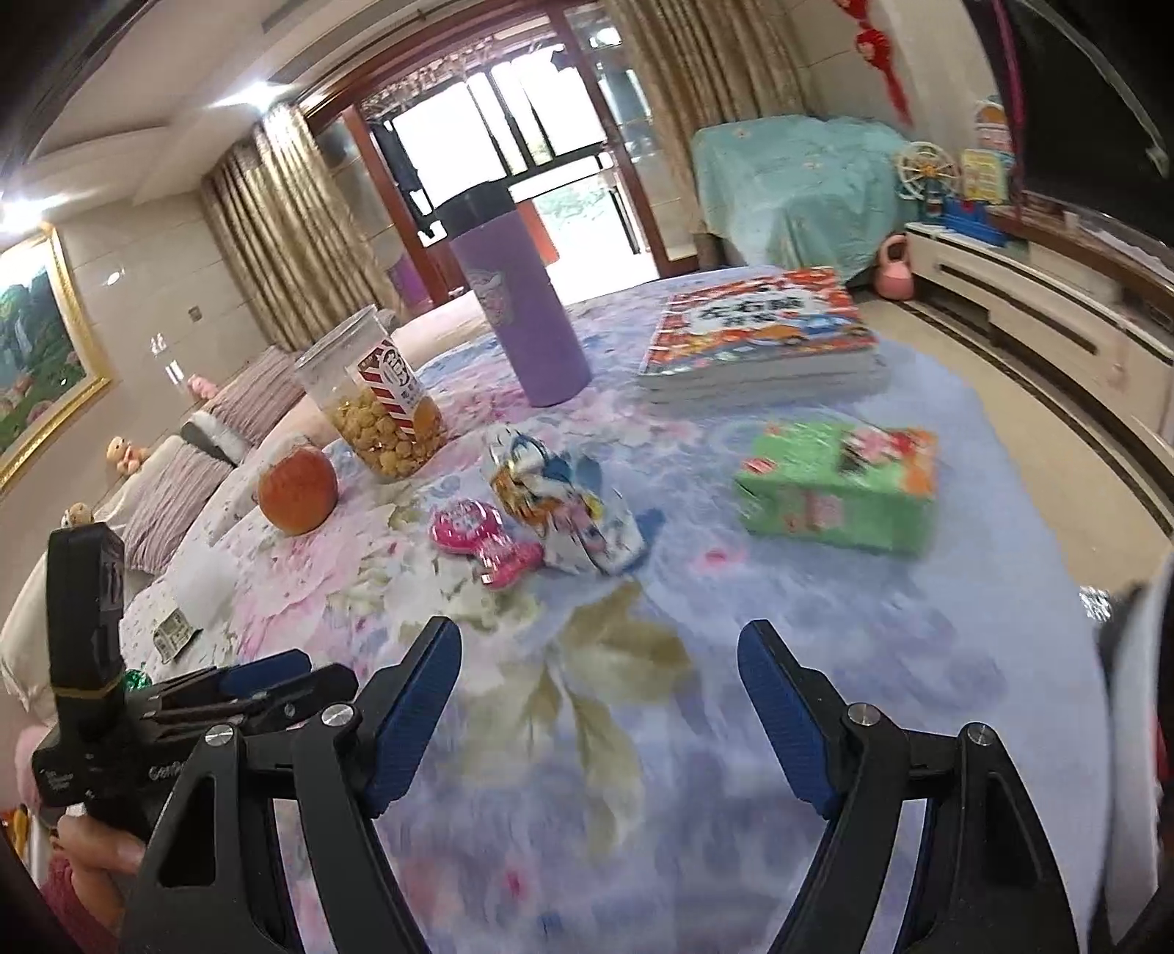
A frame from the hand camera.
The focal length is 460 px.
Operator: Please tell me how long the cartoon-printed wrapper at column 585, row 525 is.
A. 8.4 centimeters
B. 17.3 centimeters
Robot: A
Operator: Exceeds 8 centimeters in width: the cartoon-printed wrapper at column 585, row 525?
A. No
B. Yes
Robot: A
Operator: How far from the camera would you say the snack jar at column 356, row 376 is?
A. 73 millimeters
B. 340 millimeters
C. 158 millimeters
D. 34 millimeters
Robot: B
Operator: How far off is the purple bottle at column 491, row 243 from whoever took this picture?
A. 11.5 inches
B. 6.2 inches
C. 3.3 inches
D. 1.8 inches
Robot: A
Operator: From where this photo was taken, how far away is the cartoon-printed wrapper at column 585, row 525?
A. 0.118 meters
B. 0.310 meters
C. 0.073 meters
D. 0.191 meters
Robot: D
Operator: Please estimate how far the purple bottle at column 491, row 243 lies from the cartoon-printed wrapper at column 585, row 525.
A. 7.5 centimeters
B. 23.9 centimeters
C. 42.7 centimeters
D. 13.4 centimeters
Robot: B
